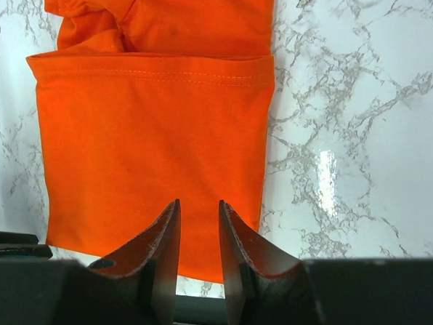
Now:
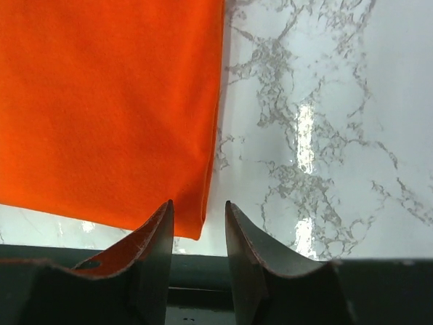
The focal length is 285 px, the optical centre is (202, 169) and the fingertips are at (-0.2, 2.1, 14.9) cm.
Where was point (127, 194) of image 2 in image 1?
[195, 251]
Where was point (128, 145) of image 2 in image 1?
[197, 216]
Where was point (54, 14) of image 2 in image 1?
[153, 129]
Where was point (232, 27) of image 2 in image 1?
[272, 136]
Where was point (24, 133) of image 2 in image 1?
[124, 207]
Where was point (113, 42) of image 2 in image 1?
[190, 146]
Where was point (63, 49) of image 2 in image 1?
[157, 151]
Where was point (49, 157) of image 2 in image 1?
[139, 223]
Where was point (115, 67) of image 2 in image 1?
[191, 162]
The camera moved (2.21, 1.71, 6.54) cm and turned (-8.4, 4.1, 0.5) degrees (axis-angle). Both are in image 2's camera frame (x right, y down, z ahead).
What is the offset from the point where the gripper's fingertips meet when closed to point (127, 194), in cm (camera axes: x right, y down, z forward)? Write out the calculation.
Same point in image 1: (195, 251)
Lens distortion: small
Corrected for the turn = (195, 251) rotated by (8.4, -4.1, -0.5) degrees = (176, 208)
Parallax in x = 176 - 127 = 49 px
Pixels from centre = 176 - 202 = -26 px
Depth = (focal length * move right - pixels from centre * move ahead) / parallax = (285 * 2.21 - (-26) * 6.54) / 49 = (629.85 - (-170.04)) / 49 = 799.89 / 49 = 16.3 cm
Right of the camera = (x - centre x) * depth / focal length = (127 - 202) * 16.3 / 285 = -4.3 cm
Down from the camera = (y - centre y) * depth / focal length = (194 - 169) * 16.3 / 285 = 1.4 cm
From the fingertips = (right, down, depth) - fingertips = (-4.3, 1.4, 16.3) - (-0.2, 2.1, 14.9) = (-4.1, -0.7, 1.4) cm
If I closed now, would that point be between the fingertips? maybe
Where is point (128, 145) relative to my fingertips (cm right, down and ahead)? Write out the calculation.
Same point in image 1: (197, 216)
Lens distortion: small
Corrected for the turn = (197, 216) rotated by (8.4, -4.1, -0.5) degrees = (177, 174)
Parallax in x = 177 - 128 = 49 px
Pixels from centre = 177 - 202 = -25 px
Depth = (focal length * move right - pixels from centre * move ahead) / parallax = (285 * 2.21 - (-25) * 6.54) / 49 = (629.85 - (-163.5)) / 49 = 793.35 / 49 = 16.2 cm
Right of the camera = (x - centre x) * depth / focal length = (128 - 202) * 16.2 / 285 = -4.2 cm
Down from the camera = (y - centre y) * depth / focal length = (145 - 169) * 16.2 / 285 = -1.4 cm
From the fingertips = (right, down, depth) - fingertips = (-4.2, -1.4, 16.2) - (-0.2, 2.1, 14.9) = (-4.0, -3.5, 1.3) cm
If I closed now, would that point be between the fingertips? no
